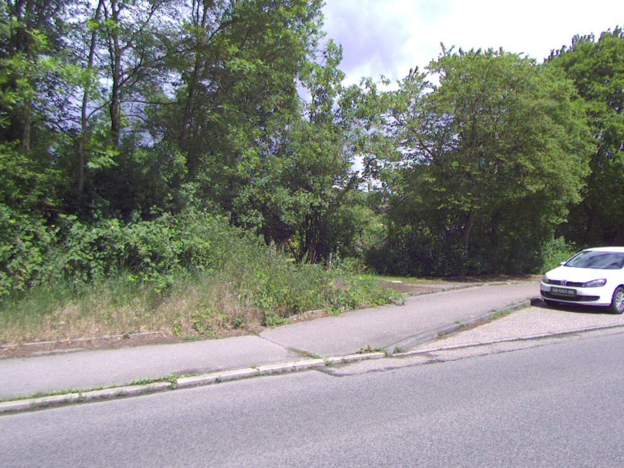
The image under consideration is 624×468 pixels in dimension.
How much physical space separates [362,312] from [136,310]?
421cm

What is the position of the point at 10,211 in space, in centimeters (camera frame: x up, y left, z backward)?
(37, 515, -835)

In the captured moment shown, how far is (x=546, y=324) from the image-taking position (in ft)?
32.5

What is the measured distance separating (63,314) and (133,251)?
1946mm

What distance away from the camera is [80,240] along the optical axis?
862cm

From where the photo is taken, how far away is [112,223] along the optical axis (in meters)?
8.46

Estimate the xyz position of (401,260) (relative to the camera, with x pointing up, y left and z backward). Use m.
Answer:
(-1.31, -4.54, -26.18)

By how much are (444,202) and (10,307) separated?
68.2 ft

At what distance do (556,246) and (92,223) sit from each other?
30.4 meters

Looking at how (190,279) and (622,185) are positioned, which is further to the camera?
(622,185)

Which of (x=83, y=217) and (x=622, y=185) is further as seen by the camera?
(x=622, y=185)

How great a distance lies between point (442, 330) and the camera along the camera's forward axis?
8818 millimetres

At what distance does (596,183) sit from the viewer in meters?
31.3

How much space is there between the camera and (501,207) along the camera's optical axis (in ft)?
92.8

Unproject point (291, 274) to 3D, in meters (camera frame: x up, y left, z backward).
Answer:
(-0.79, 0.44, -10.39)

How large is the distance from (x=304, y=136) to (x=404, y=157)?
1108 cm

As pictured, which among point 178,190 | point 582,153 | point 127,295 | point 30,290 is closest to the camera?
point 30,290

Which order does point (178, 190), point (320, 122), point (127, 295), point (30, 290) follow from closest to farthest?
point (30, 290), point (127, 295), point (178, 190), point (320, 122)

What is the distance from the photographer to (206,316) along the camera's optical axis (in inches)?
328

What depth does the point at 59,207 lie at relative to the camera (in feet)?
31.1

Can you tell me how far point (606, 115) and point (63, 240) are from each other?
32.6 metres

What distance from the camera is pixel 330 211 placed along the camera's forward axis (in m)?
25.6
